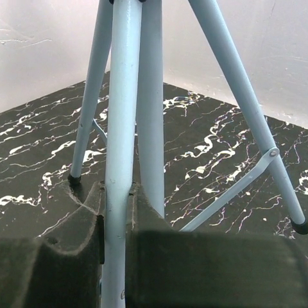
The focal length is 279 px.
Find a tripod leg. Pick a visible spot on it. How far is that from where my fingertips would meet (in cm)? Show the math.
Where the fingertips would meet: pixel (119, 190), depth: about 14.9 cm
Tripod leg: pixel (122, 128), depth: about 12.8 cm
Forward = object depth - fingertip depth = 12.8 - 14.9 = -2.1 cm
Right of the fingertips: about 0.2 cm
Down from the fingertips: about -3.1 cm
Total distance = sqrt(forward^2 + right^2 + down^2) = sqrt((-2.1)^2 + 0.2^2 + (-3.1)^2) = 3.7 cm
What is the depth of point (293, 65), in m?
0.545
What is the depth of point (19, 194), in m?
0.398
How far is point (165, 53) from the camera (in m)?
0.723
